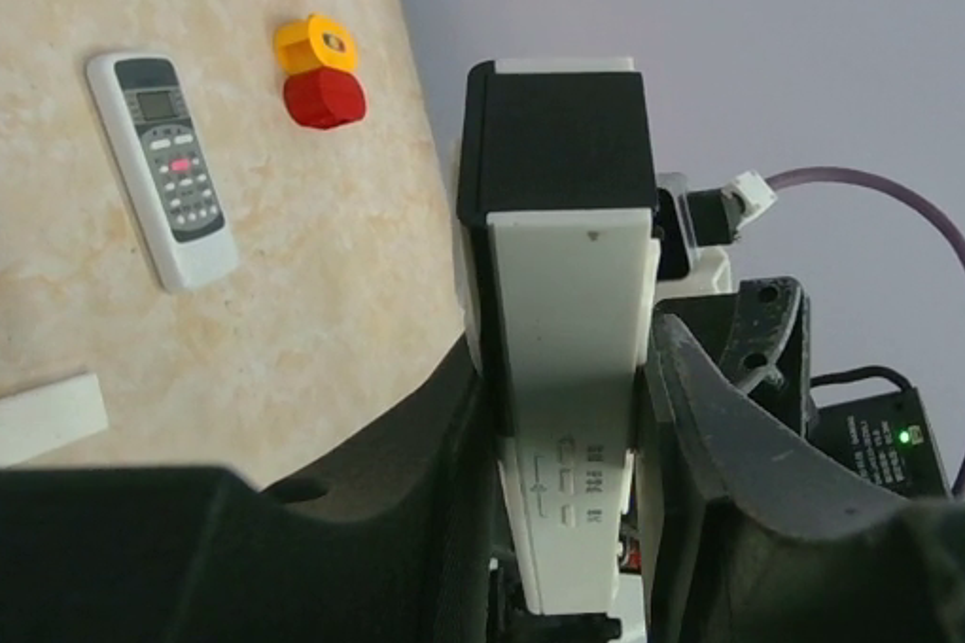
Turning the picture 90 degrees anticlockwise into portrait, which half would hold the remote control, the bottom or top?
Bottom.
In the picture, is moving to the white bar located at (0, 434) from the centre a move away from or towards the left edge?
Towards.
